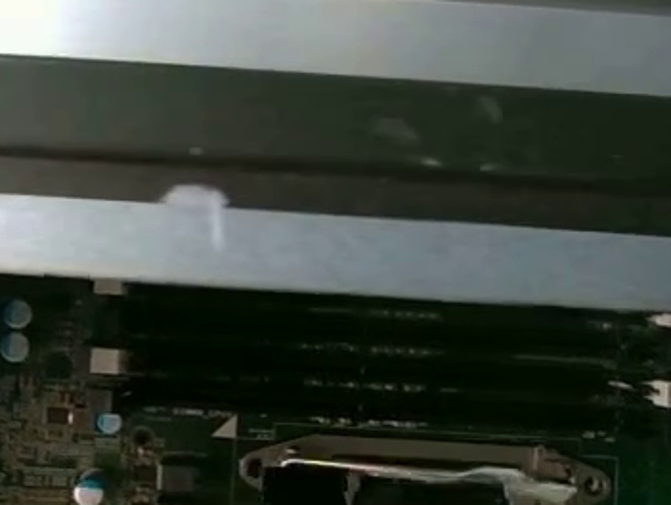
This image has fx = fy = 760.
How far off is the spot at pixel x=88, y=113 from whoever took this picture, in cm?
6.2 centimeters.

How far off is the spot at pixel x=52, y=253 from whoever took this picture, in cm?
6.3 centimeters.

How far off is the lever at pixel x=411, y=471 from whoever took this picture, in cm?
21.4 centimeters.

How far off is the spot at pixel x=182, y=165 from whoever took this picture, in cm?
6.4 centimeters.

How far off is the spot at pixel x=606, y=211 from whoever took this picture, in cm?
6.8 centimeters.

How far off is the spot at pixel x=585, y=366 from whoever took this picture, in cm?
22.0 centimeters.

